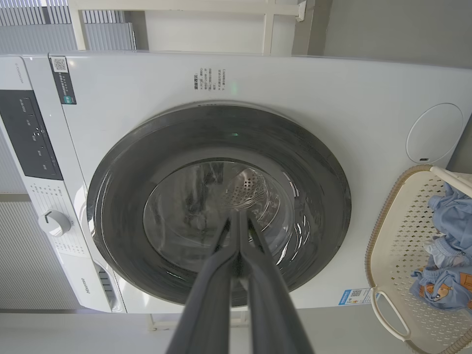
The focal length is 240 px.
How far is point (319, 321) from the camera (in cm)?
102.5
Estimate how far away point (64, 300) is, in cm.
170.1
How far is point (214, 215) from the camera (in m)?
0.500
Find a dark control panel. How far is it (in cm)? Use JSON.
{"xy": [28, 132], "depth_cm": 36.4}
